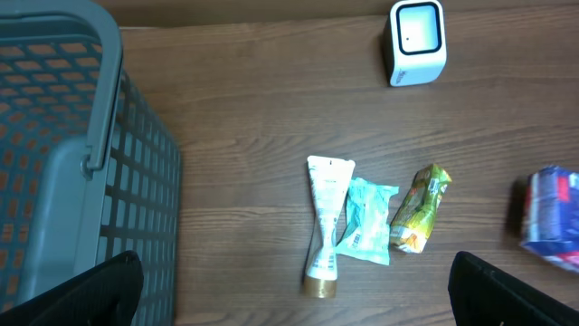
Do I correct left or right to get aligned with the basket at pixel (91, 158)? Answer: left
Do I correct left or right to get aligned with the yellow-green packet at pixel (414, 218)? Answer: right
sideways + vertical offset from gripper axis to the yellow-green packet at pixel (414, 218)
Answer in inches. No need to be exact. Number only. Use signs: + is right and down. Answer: [7, 7]
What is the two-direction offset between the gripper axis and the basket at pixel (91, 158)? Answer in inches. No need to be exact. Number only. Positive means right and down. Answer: [-6, 1]
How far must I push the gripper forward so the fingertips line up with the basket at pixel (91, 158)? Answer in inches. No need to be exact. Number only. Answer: 5
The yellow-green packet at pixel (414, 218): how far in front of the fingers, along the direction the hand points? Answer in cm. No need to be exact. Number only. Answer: 28
